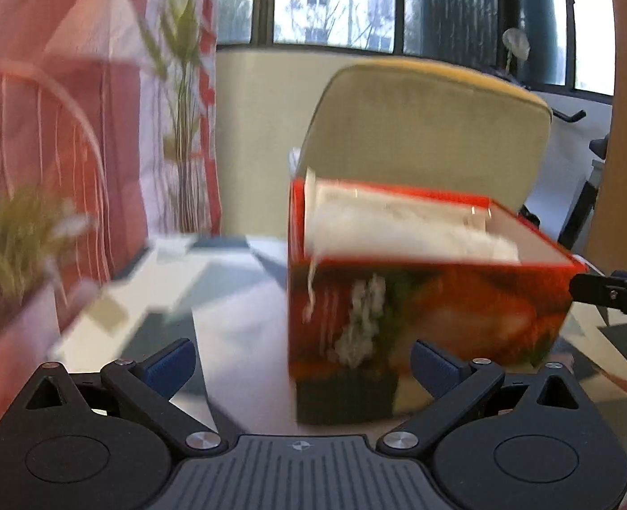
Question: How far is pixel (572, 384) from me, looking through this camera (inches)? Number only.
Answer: 2.7

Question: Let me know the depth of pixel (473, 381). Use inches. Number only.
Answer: 3.2

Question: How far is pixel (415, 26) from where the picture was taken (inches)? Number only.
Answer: 60.7

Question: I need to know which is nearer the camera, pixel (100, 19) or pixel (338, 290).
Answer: pixel (338, 290)

